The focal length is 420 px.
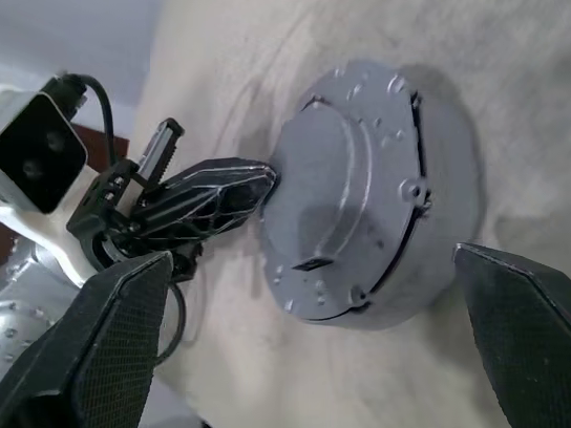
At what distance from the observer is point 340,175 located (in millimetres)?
140

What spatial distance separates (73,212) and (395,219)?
16.4 cm

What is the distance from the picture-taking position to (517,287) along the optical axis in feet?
0.254

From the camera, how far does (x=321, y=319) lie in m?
0.147

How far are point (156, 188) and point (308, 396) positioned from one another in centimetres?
12.8

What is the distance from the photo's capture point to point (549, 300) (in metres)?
0.070

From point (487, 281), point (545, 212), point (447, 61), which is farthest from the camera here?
point (447, 61)

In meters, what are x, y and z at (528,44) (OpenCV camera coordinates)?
(0.079, -0.055, 0.136)

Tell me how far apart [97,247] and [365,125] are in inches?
5.75

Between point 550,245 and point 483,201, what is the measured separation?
2.5 centimetres

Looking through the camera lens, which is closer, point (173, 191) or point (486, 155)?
point (486, 155)

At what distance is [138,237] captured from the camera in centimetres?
20.0

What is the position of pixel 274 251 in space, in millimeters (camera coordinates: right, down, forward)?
(-5, 16, 179)

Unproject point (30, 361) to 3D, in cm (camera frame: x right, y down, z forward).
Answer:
(-3.8, 2.2, 5.9)

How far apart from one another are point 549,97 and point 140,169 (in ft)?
0.577

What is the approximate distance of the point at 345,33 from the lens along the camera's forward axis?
24.4cm

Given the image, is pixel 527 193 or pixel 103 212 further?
pixel 103 212

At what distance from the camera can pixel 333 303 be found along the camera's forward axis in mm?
142

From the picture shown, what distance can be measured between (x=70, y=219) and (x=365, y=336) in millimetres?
152

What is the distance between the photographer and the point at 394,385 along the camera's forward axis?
15.9 centimetres

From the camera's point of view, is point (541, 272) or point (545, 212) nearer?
point (541, 272)

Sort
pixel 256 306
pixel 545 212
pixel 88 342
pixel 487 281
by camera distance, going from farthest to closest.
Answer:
pixel 256 306
pixel 545 212
pixel 487 281
pixel 88 342

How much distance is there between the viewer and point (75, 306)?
0.070 metres
